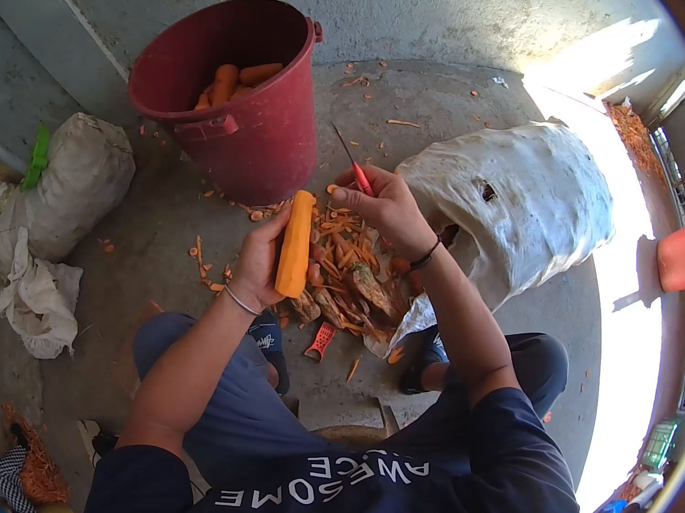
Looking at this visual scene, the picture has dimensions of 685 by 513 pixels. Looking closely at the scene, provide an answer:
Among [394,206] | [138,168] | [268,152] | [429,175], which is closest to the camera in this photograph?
[394,206]

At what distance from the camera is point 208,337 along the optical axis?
0.966 feet

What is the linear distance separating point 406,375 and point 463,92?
3.796 feet

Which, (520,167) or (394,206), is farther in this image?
(520,167)

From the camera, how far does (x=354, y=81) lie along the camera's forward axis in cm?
99.7

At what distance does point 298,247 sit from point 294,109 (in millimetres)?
337

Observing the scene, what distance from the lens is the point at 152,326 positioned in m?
0.334

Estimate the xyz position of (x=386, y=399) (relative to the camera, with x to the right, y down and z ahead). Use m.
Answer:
(0.144, 0.427, 0.764)

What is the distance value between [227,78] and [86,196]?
590 mm

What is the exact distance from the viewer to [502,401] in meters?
0.261

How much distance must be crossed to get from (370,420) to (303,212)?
70.4 cm

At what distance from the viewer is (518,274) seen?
0.602 metres

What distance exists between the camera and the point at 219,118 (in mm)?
374

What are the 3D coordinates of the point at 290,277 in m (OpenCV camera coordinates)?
(-0.059, 0.024, 0.317)

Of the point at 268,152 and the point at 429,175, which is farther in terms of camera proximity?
the point at 429,175

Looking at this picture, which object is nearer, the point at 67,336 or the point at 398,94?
the point at 67,336

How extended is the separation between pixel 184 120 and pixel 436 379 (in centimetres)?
78.1

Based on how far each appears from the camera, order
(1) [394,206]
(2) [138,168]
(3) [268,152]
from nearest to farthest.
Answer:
(1) [394,206]
(3) [268,152]
(2) [138,168]

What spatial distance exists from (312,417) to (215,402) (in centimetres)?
50.8

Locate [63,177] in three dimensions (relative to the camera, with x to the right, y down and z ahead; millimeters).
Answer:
(-848, -253, 516)

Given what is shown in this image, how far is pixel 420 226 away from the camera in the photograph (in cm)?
32.4

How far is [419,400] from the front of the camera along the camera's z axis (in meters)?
0.777

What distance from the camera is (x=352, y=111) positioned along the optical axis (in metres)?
0.967
